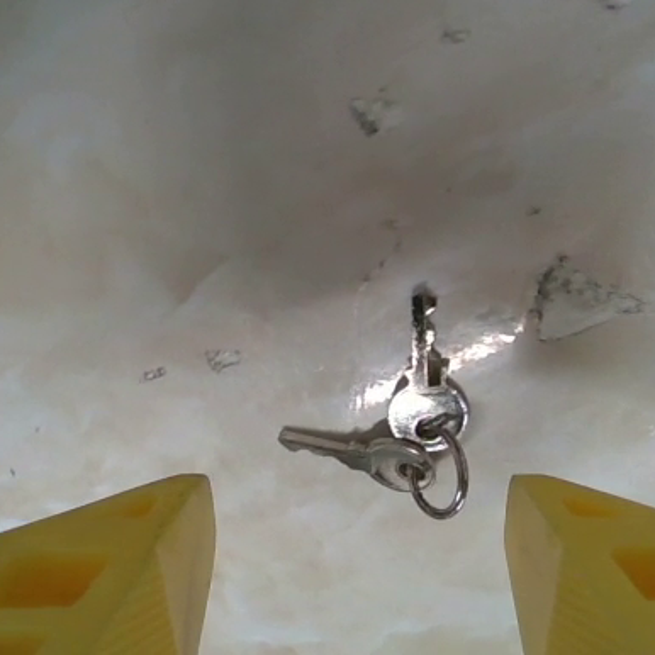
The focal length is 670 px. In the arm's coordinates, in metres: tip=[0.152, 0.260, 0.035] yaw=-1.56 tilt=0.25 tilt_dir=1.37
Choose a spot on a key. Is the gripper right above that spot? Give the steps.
Key: at (387, 459)
Where the gripper would land: (397, 396)
Offset right in the image ≈ -0.001 m
Offset up in the image ≈ -0.014 m
Image right, in the arm's axes = (cos(yaw), sin(yaw)) = (cos(-1.56), sin(-1.56)) = (0.011, -1.000)
Image up, in the arm's axes = (-sin(yaw), cos(yaw)) = (1.000, 0.011)
Move = offset right × image right + offset up × image up = -0.001 × (0.011, -1.000) + (-0.014) × (1.000, 0.011) = (-0.014, 0.001) m
New position = tip + move = (0.152, 0.260) + (-0.014, 0.001) = (0.138, 0.261) m
Distance to move = √((-0.014)² + 0.001²) = 0.014 m
Lined up (within 0.02 m)? 0.014 < 0.02, so yes
